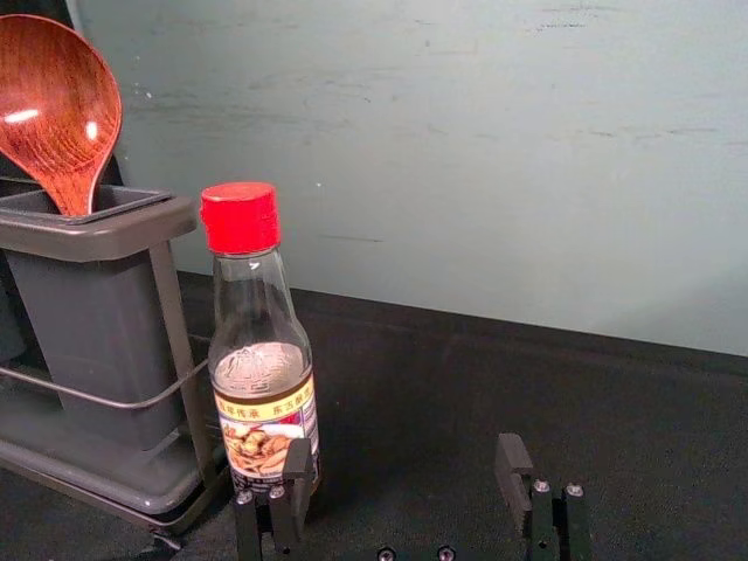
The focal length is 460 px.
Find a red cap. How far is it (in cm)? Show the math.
Pixel: (240, 210)
Edge pixels: (204, 222), (277, 213)
Apparent size = sqrt((277 - 204)**2 + (222 - 213)**2) = 74 px
Physical size ~ 3.0 cm
Distance from the camera = focal length * physical size / apparent size = 460 * 3.0 / 74 = 18.6 cm
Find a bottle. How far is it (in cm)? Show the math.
Pixel: (261, 353)
Edge pixels: (212, 341), (304, 332)
Apparent size = sqrt((304 - 212)**2 + (341 - 332)**2) = 92 px
Physical size ~ 4.1 cm
Distance from the camera = focal length * physical size / apparent size = 460 * 4.1 / 92 = 20.5 cm
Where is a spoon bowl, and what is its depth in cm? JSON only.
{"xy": [61, 104], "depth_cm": 21.7}
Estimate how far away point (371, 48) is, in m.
0.653
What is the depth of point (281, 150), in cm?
76.3
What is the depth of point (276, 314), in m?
0.205
